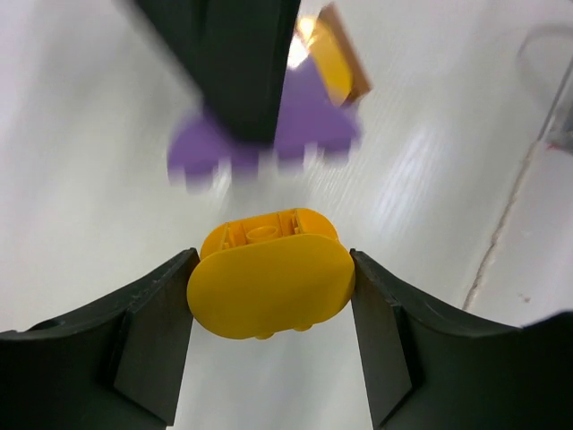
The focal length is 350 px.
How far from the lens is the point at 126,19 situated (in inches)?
9.87

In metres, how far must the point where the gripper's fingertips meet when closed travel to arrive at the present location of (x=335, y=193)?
0.13

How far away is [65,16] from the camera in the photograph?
0.25 meters

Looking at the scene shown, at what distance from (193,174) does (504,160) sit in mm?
265

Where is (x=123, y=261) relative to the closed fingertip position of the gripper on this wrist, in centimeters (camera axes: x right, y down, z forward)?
(-11.6, 1.5, 10.7)

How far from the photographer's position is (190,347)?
262 mm

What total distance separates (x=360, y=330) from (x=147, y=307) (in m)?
0.07

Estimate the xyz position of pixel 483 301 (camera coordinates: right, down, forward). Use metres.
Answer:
(0.154, 0.068, 0.277)

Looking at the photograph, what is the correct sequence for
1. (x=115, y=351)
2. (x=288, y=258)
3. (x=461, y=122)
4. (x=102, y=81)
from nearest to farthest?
(x=115, y=351)
(x=288, y=258)
(x=102, y=81)
(x=461, y=122)

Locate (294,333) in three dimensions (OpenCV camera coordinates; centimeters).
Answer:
(0.3, 9.1, 26.8)

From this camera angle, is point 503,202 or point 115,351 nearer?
point 115,351

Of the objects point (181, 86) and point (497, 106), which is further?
point (497, 106)

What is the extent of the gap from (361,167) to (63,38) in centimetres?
23.5

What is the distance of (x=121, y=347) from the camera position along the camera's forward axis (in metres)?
0.08

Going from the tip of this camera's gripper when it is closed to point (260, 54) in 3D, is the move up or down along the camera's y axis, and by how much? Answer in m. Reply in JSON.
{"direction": "up", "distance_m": 0.061}

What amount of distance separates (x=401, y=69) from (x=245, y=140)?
8.43 inches

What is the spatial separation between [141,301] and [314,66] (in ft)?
0.64

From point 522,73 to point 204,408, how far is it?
1.188 feet

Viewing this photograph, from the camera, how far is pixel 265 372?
0.27 m

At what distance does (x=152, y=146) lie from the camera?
0.837 feet

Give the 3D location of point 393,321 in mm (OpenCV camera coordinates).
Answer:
(25, 26, 86)

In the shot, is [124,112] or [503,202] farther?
[503,202]

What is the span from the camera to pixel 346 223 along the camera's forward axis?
0.27 metres

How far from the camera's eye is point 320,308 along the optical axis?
5.16 inches

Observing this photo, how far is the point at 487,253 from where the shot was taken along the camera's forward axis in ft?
0.91

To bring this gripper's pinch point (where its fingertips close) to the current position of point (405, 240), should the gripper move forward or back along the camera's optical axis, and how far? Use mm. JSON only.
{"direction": "forward", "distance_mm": 124}

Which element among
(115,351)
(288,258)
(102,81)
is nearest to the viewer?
(115,351)
